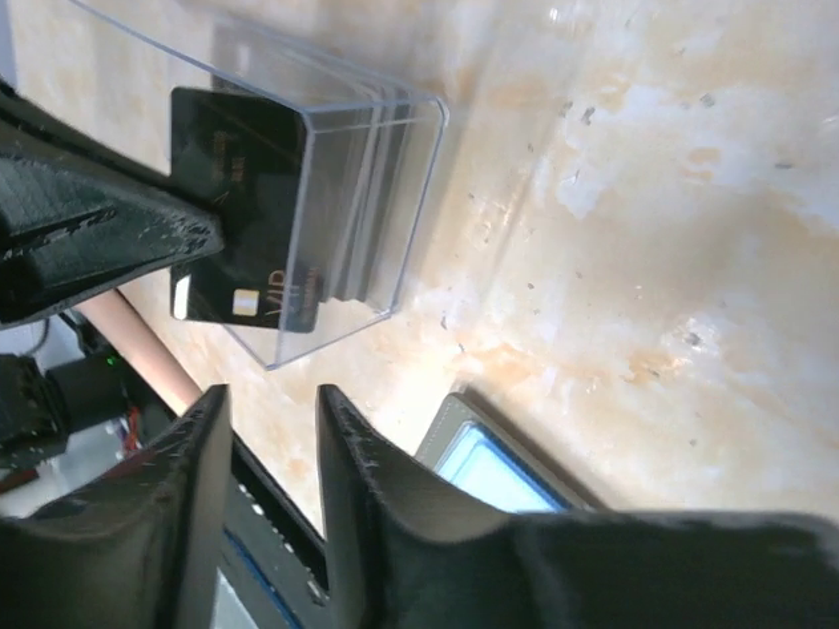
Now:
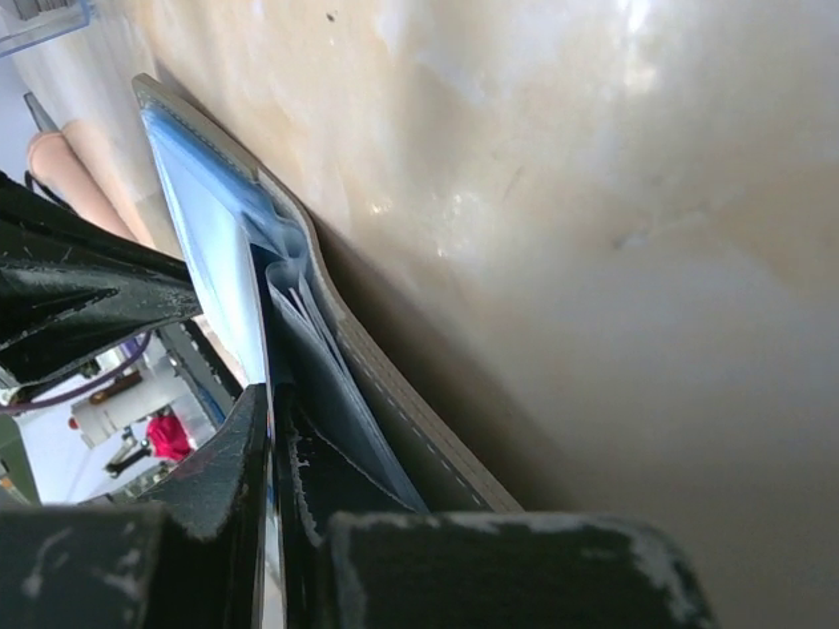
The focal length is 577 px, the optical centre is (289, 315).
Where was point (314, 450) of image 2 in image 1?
on the gripper
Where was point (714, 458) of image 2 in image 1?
out of view
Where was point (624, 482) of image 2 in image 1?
out of view
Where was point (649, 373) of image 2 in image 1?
out of view
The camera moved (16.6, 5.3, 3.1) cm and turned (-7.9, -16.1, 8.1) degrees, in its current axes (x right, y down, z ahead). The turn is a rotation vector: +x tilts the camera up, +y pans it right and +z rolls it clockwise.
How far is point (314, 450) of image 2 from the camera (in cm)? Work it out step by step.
In image 1: it moves with the camera, so can't triangulate
Depth by eye ≈ 9.8 cm
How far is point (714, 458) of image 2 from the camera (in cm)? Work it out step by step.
In image 1: out of view, so can't triangulate
Depth by eye ≈ 5.4 cm
